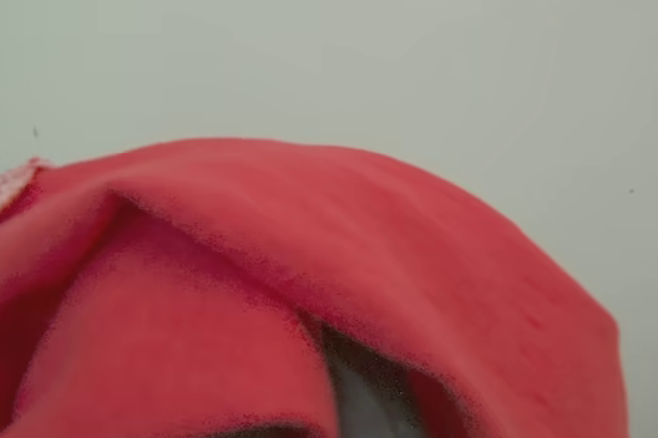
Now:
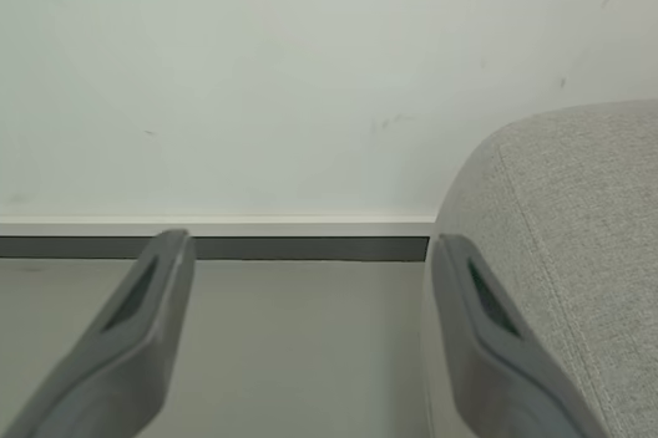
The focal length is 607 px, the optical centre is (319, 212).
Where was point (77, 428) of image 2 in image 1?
on the gripper
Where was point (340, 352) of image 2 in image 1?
out of view
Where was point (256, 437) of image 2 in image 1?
out of view
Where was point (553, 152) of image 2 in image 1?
out of view
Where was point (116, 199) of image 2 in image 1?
out of view
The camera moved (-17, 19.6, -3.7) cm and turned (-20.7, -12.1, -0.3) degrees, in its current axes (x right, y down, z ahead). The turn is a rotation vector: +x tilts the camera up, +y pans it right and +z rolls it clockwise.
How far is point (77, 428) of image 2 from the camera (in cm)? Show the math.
Match in image 1: it moves with the camera, so can't triangulate
Depth ≈ 7.2 cm
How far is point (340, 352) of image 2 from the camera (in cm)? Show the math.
Match in image 1: out of view, so can't triangulate
Depth ≈ 71.5 cm
